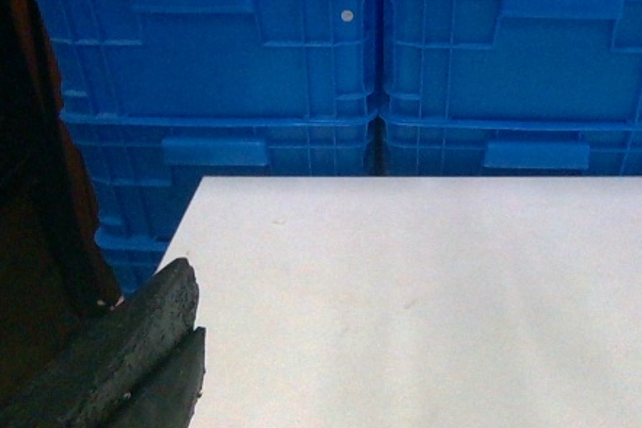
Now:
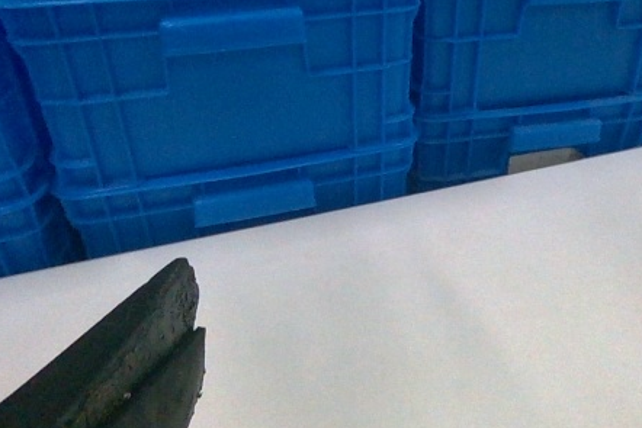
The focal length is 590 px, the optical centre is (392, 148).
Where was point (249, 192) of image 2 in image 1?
[534, 145]
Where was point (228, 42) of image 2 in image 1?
[557, 10]
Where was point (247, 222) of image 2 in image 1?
[523, 173]
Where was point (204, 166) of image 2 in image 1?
[501, 116]
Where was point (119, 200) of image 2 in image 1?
[429, 133]
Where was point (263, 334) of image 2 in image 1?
[550, 260]
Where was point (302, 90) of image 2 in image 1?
[602, 62]
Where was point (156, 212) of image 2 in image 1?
[454, 148]
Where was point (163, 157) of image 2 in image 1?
[472, 102]
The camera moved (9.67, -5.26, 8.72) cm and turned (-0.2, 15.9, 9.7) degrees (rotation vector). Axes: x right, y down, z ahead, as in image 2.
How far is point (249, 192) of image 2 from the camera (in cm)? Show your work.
In image 1: (534, 145)
Lens distortion: small
Corrected for the turn = (534, 145) rotated by (0.2, -15.9, -9.7) degrees = (366, 133)
Parallax in x = 366 − 249 = 117 px
Pixels from centre = 366 − 392 = -26 px
Depth = (focal length × move right − pixels from centre × move ahead) ÷ parallax = (590 × 9.67 − (-26) × 8.72) ÷ 117 = (5705.3 − (-226.72)) ÷ 117 = 5932.02 ÷ 117 = 50.7 cm
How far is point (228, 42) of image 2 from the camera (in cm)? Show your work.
In image 1: (557, 10)
Lens distortion: small
Corrected for the turn = (557, 10) rotated by (0.2, -15.9, -9.7) degrees = (365, 1)
Parallax in x = 365 − 228 = 137 px
Pixels from centre = 365 − 392 = -27 px
Depth = (focal length × move right − pixels from centre × move ahead) ÷ parallax = (590 × 9.67 − (-27) × 8.72) ÷ 137 = (5705.3 − (-235.44)) ÷ 137 = 5940.74 ÷ 137 = 43.4 cm
